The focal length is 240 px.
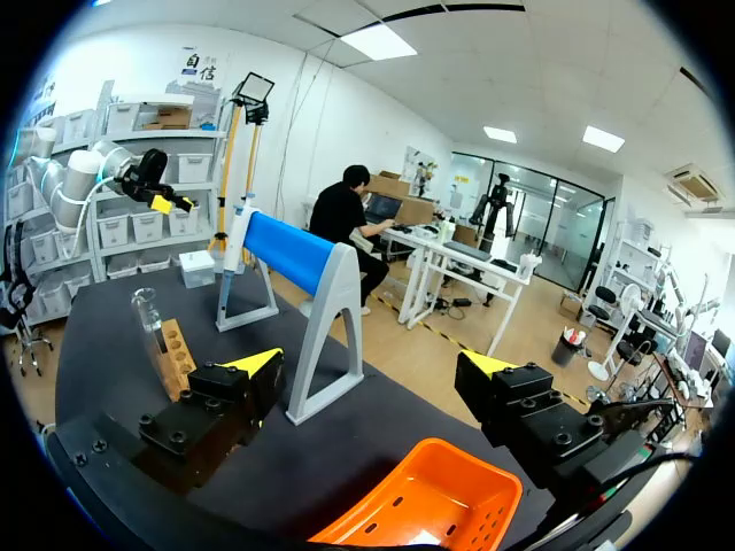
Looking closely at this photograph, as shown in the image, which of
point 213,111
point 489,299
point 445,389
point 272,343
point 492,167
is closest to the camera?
point 272,343

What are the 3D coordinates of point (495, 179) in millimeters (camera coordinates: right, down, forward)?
(2915, -2100, 4946)

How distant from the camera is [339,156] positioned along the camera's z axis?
10.000ft

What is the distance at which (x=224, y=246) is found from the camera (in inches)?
67.18

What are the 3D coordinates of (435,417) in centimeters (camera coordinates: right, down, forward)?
(11.1, 26.1, 35.6)

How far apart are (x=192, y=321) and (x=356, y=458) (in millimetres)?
463

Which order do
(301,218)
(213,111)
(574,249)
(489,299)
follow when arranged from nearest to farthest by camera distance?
(213,111)
(489,299)
(301,218)
(574,249)

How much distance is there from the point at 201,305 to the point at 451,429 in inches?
24.89

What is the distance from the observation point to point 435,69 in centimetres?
207.9

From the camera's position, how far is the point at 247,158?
6.805 feet

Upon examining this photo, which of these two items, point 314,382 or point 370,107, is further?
point 370,107

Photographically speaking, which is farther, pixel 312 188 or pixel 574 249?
pixel 574 249

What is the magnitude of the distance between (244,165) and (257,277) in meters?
1.973

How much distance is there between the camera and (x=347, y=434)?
0.999 ft

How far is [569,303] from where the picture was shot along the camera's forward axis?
273.0cm

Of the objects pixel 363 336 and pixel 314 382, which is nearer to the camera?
pixel 314 382

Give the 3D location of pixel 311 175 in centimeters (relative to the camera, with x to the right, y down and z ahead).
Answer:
(-76.1, -117.2, 282.8)

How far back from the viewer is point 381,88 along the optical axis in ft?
9.934

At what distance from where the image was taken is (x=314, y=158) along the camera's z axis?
275.5 cm

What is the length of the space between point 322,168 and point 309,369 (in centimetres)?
304.1

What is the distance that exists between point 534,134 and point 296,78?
12.318 ft

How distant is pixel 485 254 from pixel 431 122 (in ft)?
12.643

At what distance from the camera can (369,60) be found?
2128mm
